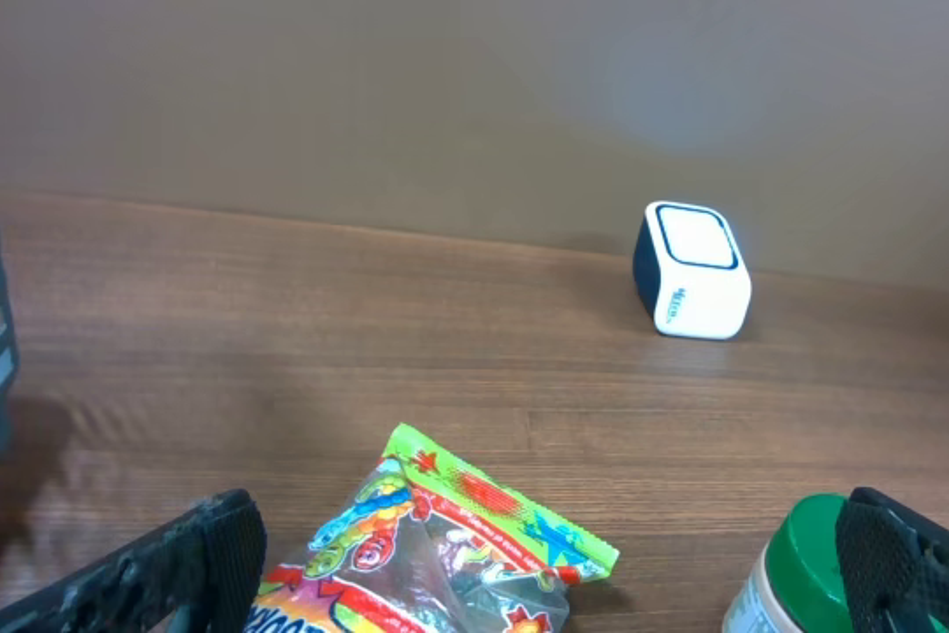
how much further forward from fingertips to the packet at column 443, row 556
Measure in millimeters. 118 millimeters
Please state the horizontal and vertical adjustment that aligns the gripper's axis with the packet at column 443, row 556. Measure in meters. Left 0.052 meters and down 0.144 meters
